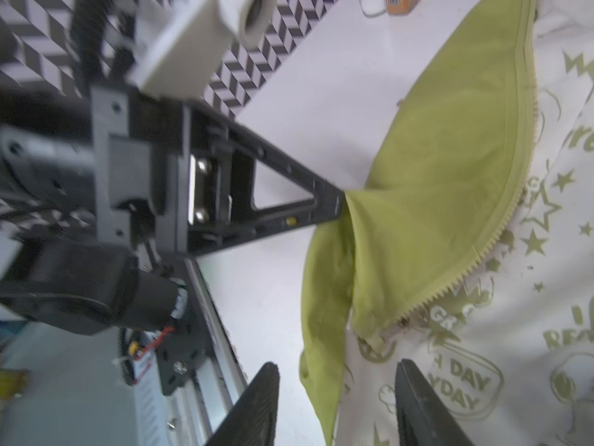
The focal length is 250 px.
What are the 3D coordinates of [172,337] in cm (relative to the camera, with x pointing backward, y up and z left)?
(-31.0, -12.8, 14.6)

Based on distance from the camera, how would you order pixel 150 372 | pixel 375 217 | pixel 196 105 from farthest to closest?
pixel 150 372 → pixel 375 217 → pixel 196 105

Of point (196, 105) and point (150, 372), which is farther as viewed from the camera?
point (150, 372)

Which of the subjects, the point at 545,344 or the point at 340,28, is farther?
the point at 340,28

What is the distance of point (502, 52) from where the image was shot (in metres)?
0.172

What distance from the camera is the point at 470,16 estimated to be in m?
0.207

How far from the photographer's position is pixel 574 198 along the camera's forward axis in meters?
0.127

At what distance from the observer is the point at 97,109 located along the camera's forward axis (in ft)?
0.351

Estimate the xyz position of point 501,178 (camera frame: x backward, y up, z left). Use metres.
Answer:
(-0.140, 0.026, -0.126)

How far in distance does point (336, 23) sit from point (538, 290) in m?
0.513

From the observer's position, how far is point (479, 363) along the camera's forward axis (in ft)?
0.434

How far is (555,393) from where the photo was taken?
0.365 ft

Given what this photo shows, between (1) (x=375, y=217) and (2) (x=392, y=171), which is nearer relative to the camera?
(1) (x=375, y=217)

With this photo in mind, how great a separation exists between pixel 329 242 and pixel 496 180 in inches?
4.29

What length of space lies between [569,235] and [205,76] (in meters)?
0.219

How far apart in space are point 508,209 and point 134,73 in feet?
0.661

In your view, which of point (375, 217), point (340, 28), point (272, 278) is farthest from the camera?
point (340, 28)

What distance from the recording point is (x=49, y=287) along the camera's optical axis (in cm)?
23.9

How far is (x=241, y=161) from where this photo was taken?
13.5 cm

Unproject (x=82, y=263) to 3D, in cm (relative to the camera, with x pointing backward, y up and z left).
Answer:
(-25.6, -3.6, 19.8)

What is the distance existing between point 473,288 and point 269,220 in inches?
5.12

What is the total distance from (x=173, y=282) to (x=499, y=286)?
0.340 meters

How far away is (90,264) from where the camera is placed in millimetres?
259
